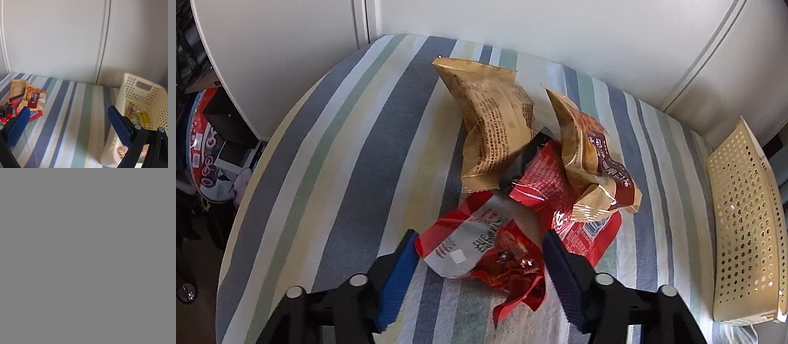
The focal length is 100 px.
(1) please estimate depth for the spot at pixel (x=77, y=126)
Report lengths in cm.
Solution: 25.3 centimetres
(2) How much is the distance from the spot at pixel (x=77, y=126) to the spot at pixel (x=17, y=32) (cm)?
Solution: 40.1 centimetres
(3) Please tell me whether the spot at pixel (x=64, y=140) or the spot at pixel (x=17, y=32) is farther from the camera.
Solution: The spot at pixel (x=17, y=32)
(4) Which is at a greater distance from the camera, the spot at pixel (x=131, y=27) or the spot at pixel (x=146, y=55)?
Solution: The spot at pixel (x=146, y=55)
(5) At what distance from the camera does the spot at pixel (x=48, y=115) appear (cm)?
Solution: 26.3 centimetres
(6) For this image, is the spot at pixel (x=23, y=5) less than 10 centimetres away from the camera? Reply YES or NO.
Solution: NO
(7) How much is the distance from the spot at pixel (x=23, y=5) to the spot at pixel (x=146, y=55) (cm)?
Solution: 50.9 centimetres
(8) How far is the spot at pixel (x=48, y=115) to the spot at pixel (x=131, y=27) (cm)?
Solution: 39.2 centimetres
